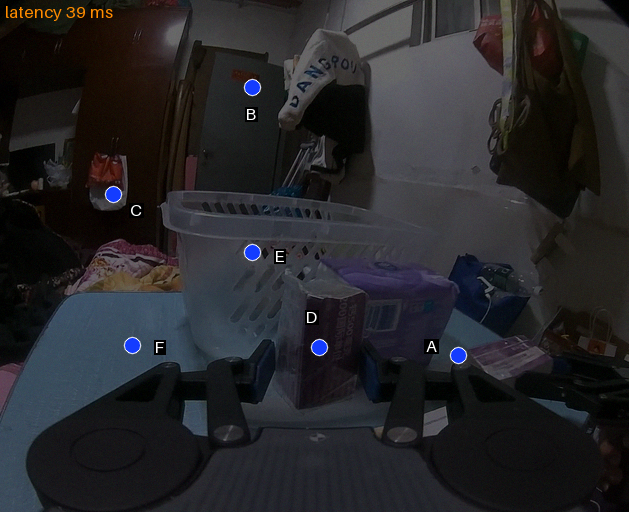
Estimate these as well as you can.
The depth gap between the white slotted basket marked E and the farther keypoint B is 2.04 m.
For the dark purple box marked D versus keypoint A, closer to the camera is the dark purple box marked D.
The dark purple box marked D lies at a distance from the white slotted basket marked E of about 0.11 m.
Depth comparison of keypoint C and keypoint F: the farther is keypoint C.
